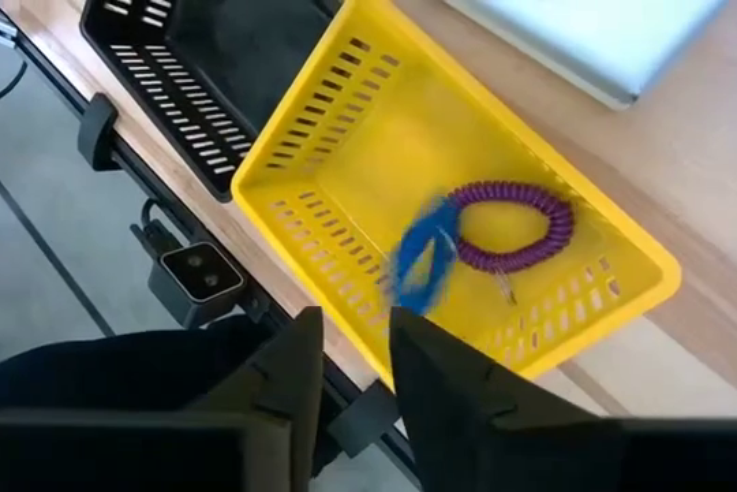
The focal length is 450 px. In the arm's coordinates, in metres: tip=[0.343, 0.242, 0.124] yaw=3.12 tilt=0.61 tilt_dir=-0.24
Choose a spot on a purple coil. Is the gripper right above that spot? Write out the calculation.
Purple coil: pixel (508, 224)
Spot straight below the gripper: (489, 234)
Error right in the image ≈ 0.009 m
Error up in the image ≈ 0.005 m
Image right, in the arm's axes = (cos(yaw), sin(yaw)) = (cos(3.12), sin(3.12)) = (-1.000, 0.022)
Image up, in the arm's axes = (-sin(yaw), cos(yaw)) = (-0.022, -1.000)
Move = error right · image right + error up · image up = 0.009 · (-1.000, 0.022) + 0.005 · (-0.022, -1.000) = (-0.009, -0.005) m
Goal = tip + move = (0.343, 0.242) + (-0.009, -0.005) = (0.334, 0.237) m
Length of the move = √((-0.009)² + (-0.005)²) = 0.010 m
Lined up (within 0.02 m)? 0.010 < 0.02, so yes
